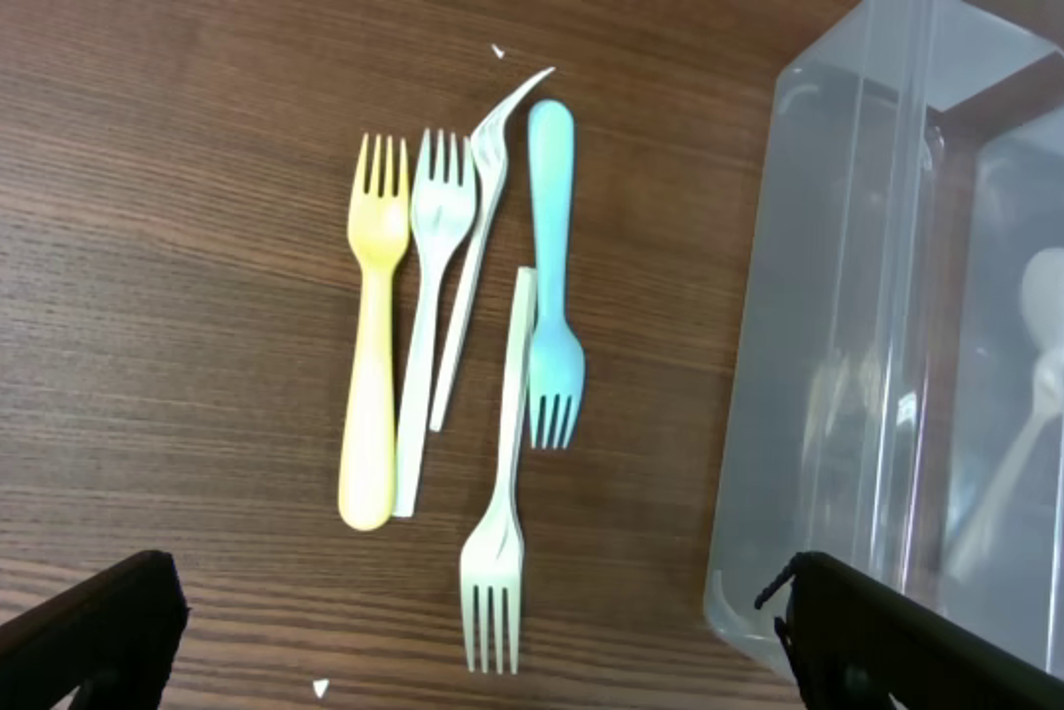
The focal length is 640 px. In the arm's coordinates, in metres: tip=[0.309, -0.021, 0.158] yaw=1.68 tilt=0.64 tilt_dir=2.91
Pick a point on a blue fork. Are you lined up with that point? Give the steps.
Blue fork: pixel (554, 346)
Spot straight below the gripper: (383, 495)
Gap right in the picture ≈ 0.070 m
Gap up in the picture ≈ 0.063 m
Picture right, in the arm's axes = (cos(yaw), sin(yaw)) = (cos(1.68), sin(1.68)) = (-0.109, 0.994)
Picture up, in the arm's axes = (-sin(yaw), cos(yaw)) = (-0.994, -0.109)
Move = gap right × picture right + gap up × picture up = 0.070 × (-0.109, 0.994) + 0.063 × (-0.994, -0.109) = (-0.070, 0.063) m
Target = tip + move = (0.309, -0.021) + (-0.070, 0.063) = (0.239, 0.042) m
Length of the move = √((-0.070)² + 0.063²) = 0.094 m
Lined up (within 0.02 m)? 0.094 ≥ 0.02, so no
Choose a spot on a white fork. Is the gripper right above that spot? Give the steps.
White fork: pixel (493, 553)
Spot straight below the gripper: (383, 495)
Gap right in the picture ≈ 0.046 m
Gap up in the picture ≈ -0.024 m
Picture right, in the arm's axes = (cos(yaw), sin(yaw)) = (cos(1.68), sin(1.68)) = (-0.109, 0.994)
Picture up, in the arm's axes = (-sin(yaw), cos(yaw)) = (-0.994, -0.109)
Move = gap right × picture right + gap up × picture up = 0.046 × (-0.109, 0.994) + (-0.024) × (-0.994, -0.109) = (0.019, 0.048) m
Target = tip + move = (0.309, -0.021) + (0.019, 0.048) = (0.328, 0.027) m
Length of the move = √(0.019² + 0.048²) = 0.052 m
Lined up (within 0.02 m)? 0.052 ≥ 0.02, so no
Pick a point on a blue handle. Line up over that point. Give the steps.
Blue handle: pixel (550, 131)
Spot straight below the gripper: (383, 495)
Gap right in the picture ≈ 0.070 m
Gap up in the picture ≈ 0.162 m
Picture right, in the arm's axes = (cos(yaw), sin(yaw)) = (cos(1.68), sin(1.68)) = (-0.109, 0.994)
Picture up, in the arm's axes = (-sin(yaw), cos(yaw)) = (-0.994, -0.109)
Move = gap right × picture right + gap up × picture up = 0.070 × (-0.109, 0.994) + 0.162 × (-0.994, -0.109) = (-0.169, 0.052) m
Target = tip + move = (0.309, -0.021) + (-0.169, 0.052) = (0.140, 0.031) m
Length of the move = √((-0.169)² + 0.052²) = 0.177 m
Lined up already (within 0.02 m)? 0.177 ≥ 0.02, so no
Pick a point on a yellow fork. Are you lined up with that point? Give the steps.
Yellow fork: pixel (379, 198)
Spot straight below the gripper: (383, 495)
Gap right in the picture ≈ -0.006 m
Gap up in the picture ≈ 0.123 m
Picture right, in the arm's axes = (cos(yaw), sin(yaw)) = (cos(1.68), sin(1.68)) = (-0.109, 0.994)
Picture up, in the arm's axes = (-sin(yaw), cos(yaw)) = (-0.994, -0.109)
Move = gap right × picture right + gap up × picture up = -0.006 × (-0.109, 0.994) + 0.123 × (-0.994, -0.109) = (-0.122, -0.019) m
Target = tip + move = (0.309, -0.021) + (-0.122, -0.019) = (0.187, -0.040) m
Length of the move = √((-0.122)² + (-0.019)²) = 0.123 m
Lined up (within 0.02 m)? 0.123 ≥ 0.02, so no
